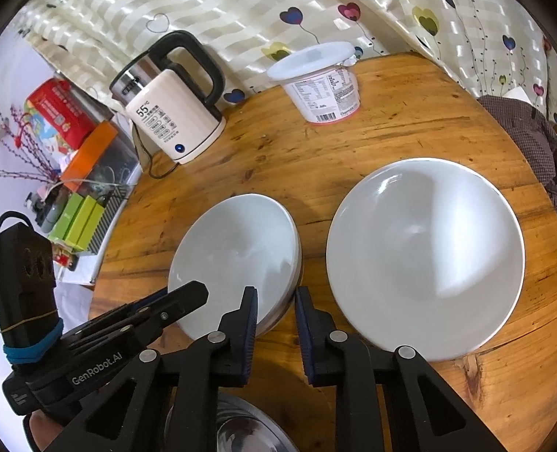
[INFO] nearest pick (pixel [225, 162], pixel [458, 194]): pixel [458, 194]
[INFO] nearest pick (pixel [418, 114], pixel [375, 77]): pixel [418, 114]
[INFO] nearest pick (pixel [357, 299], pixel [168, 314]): pixel [357, 299]
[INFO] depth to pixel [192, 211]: 307 mm
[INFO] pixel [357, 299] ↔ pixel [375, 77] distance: 368 mm
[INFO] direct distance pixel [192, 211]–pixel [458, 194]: 308 mm
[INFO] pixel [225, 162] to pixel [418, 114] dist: 283 mm
